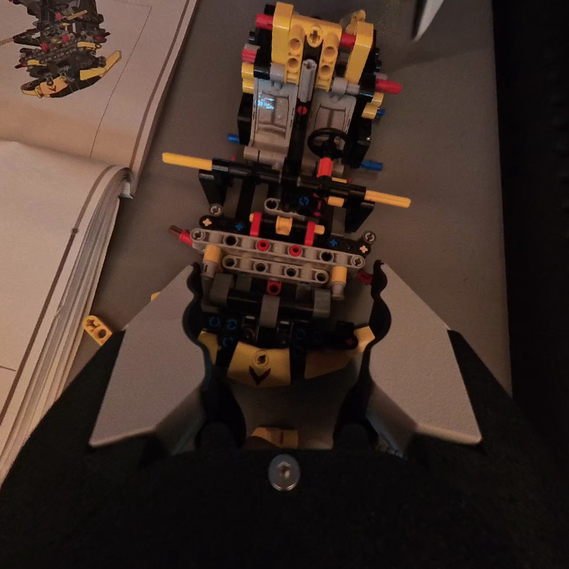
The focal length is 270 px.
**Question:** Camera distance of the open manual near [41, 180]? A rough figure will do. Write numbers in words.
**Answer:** fourteen centimetres

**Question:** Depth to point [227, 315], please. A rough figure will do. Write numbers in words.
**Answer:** thirteen centimetres

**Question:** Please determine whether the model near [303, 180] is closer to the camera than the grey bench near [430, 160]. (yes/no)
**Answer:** yes

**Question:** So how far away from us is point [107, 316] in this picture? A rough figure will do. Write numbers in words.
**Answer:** fourteen centimetres

